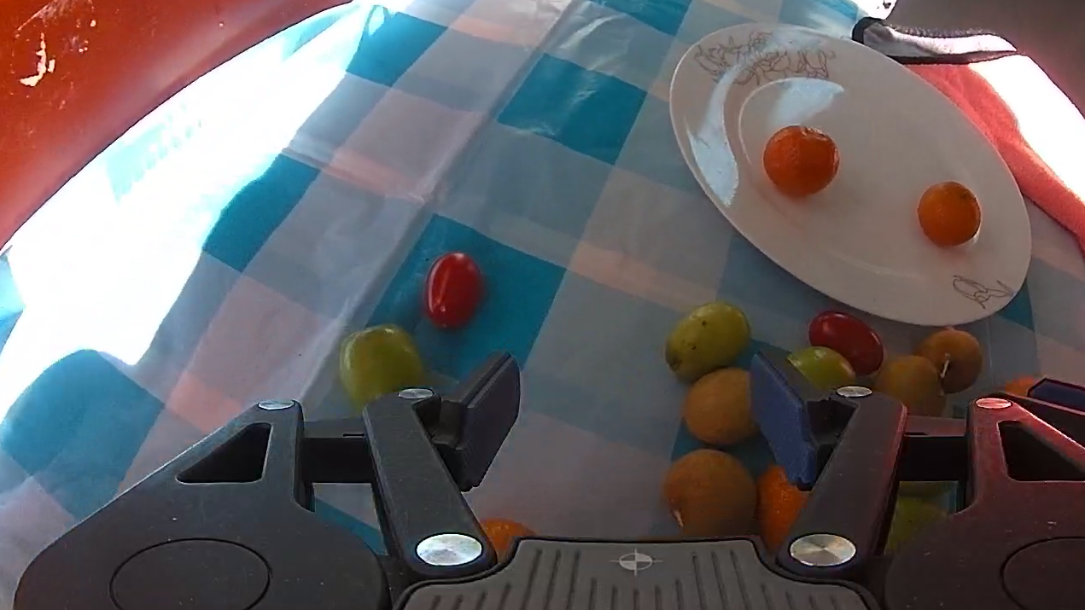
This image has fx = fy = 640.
[request] Which side of the orange located at (800, 158), right or left in the camera view, faces away from the cherry tomato located at (454, 285)?
1: right 2: left
[reply] 1
[request] Keeping the cherry tomato located at (454, 285) visible while masking the orange located at (800, 158), from which side of the image should a card slide in: left or right?
1: left 2: right
[reply] 2
[request] If the green fruit located at (710, 335) were pushed to the right in the image, would it end up nearer the photo's centre?
1: yes 2: no
[reply] 2
